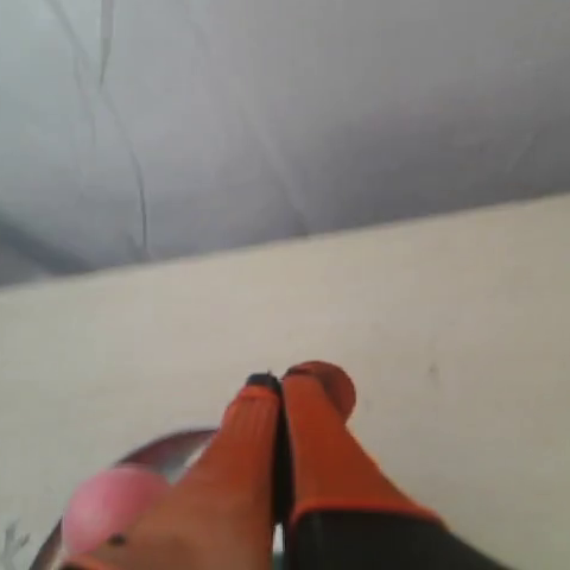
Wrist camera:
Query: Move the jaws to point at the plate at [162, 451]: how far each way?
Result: left: 96 mm, then down: 241 mm
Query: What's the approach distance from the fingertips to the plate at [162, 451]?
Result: approx. 295 mm
